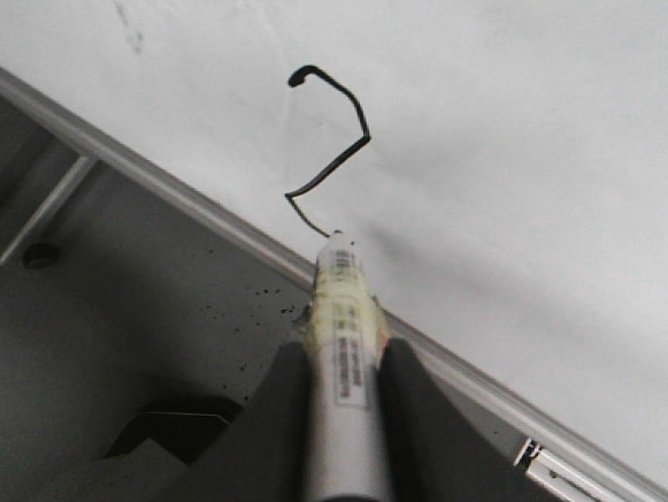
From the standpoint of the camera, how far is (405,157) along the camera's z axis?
22.4cm

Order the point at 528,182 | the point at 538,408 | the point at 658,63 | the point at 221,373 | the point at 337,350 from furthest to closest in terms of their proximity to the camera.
the point at 221,373
the point at 538,408
the point at 528,182
the point at 658,63
the point at 337,350

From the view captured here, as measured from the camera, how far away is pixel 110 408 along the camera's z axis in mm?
1217

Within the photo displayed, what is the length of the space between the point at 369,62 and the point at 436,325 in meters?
0.133

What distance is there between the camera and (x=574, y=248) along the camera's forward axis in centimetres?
20.6

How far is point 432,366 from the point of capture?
290 mm

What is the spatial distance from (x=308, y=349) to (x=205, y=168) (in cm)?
20.6

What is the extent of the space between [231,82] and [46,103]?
0.158m

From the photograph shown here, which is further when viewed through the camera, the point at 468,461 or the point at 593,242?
the point at 593,242

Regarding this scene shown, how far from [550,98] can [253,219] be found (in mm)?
173

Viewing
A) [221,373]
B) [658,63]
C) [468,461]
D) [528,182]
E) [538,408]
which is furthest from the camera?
[221,373]

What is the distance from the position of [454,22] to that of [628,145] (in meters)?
0.067

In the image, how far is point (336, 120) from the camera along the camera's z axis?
231 mm

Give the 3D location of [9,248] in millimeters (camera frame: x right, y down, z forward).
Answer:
(-716, -7, 1276)

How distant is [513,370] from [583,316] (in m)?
0.054

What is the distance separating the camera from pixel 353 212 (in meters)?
0.259

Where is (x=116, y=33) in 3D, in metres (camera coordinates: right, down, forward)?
(-0.104, -0.104, 0.272)

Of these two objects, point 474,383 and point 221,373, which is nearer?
point 474,383

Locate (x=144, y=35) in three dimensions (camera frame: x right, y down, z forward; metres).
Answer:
(-0.088, -0.100, 0.263)

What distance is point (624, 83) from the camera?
163mm

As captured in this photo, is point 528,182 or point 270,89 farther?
point 270,89

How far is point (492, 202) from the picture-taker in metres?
0.214

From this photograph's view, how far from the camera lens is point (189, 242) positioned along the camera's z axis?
126.5cm
